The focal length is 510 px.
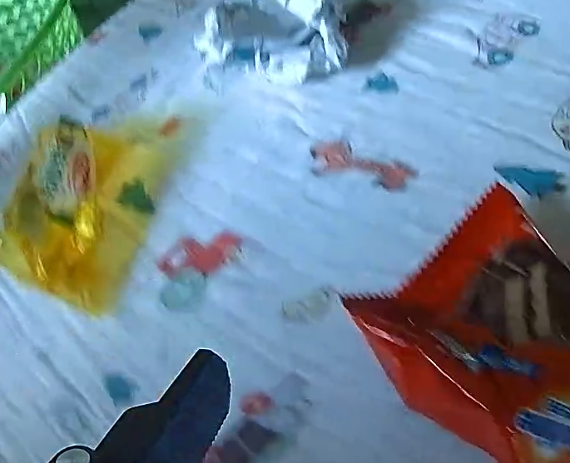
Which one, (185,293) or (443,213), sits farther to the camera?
(185,293)

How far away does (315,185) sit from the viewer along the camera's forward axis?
0.778ft

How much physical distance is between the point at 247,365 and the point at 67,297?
113 mm

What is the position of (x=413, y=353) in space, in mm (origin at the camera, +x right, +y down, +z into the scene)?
(37, 36, 145)

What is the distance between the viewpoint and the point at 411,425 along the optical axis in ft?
0.571

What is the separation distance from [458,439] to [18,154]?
0.329 metres

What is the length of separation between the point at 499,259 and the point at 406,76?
0.132 metres

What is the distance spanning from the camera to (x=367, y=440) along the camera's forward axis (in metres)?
0.176

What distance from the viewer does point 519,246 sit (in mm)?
158

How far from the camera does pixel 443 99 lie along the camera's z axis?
23.9 cm

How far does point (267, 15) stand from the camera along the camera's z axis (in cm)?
24.7

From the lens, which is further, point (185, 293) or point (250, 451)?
point (185, 293)

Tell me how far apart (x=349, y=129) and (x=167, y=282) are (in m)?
0.115

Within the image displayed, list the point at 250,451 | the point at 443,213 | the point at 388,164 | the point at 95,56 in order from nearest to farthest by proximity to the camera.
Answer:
the point at 250,451 → the point at 443,213 → the point at 388,164 → the point at 95,56

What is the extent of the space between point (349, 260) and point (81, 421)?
0.147 m

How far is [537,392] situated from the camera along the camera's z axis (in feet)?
0.442

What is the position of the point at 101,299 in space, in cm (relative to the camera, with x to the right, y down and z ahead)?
(-9.4, 3.4, 24.5)

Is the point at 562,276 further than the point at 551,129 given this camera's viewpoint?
No

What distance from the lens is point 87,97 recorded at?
33.3 centimetres

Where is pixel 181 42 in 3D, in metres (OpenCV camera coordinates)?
(-0.075, -0.125, 0.328)

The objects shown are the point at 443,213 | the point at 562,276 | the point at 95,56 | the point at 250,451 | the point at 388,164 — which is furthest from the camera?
the point at 95,56

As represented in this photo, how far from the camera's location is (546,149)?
209 millimetres
